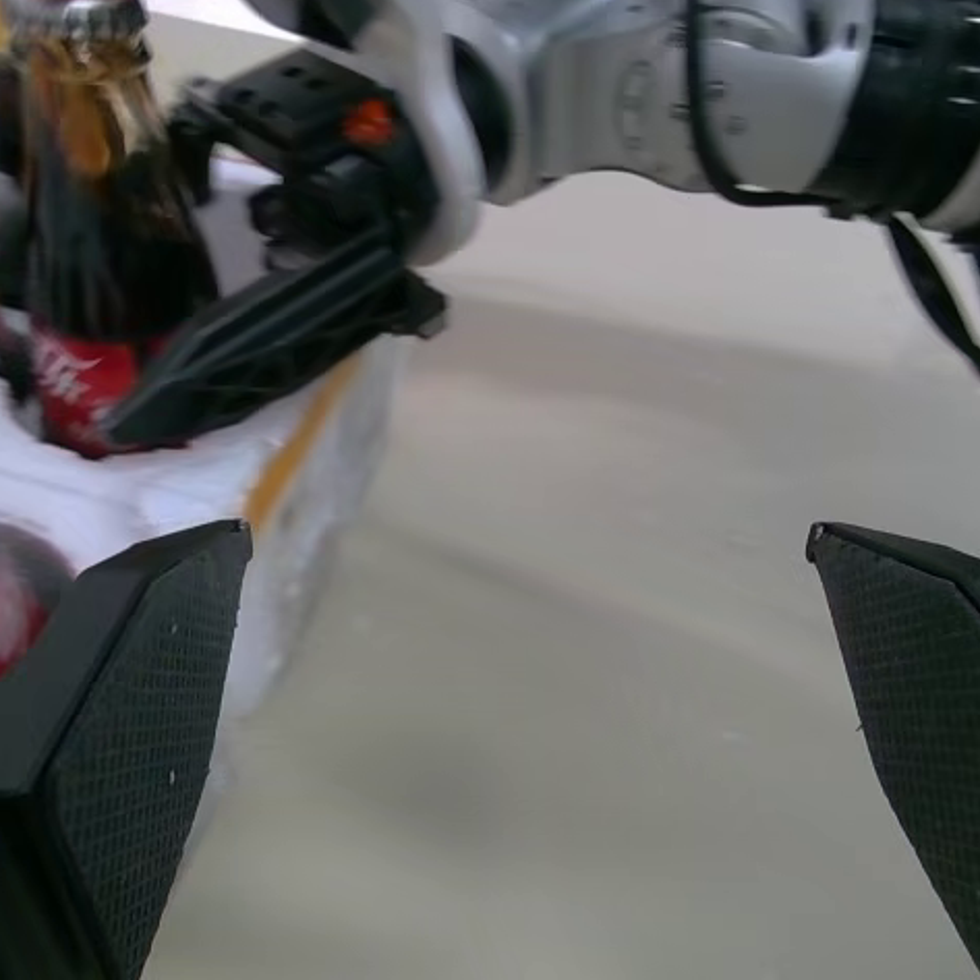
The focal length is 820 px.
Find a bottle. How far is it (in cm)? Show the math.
Position in the image: (119, 255)
Edge pixels: (30, 223), (191, 213)
Apparent size = √((191 − 30)² + (223 − 213)²) = 161 px
True size ≈ 3.5 cm
Distance = focal length × true size ÷ apparent size = 820 × 3.5 ÷ 161 = 17.8 cm
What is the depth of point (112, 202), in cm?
17.8
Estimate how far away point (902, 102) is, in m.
0.218
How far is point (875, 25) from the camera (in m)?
0.213
